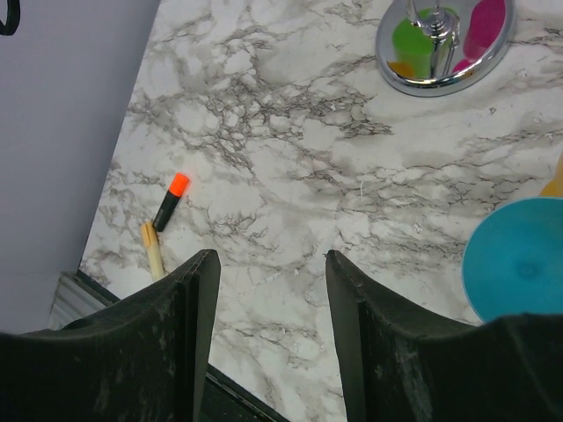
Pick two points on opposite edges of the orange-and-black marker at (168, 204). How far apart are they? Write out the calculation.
Actual size ~ 10.7 cm
Edges: (155, 229), (184, 175)
Size in the image = sqrt((184 - 155)**2 + (229 - 175)**2) = 61 px
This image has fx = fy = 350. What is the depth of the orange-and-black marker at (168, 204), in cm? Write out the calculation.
Depth = focal length * actual size / size in the image = 350 * 10.7 / 61 = 61.4 cm
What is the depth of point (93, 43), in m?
0.659
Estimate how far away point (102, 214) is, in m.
0.696
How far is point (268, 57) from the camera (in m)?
0.529
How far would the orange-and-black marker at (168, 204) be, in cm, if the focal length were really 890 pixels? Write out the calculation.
Depth = focal length * actual size / size in the image = 890 * 10.7 / 61 = 156.1 cm
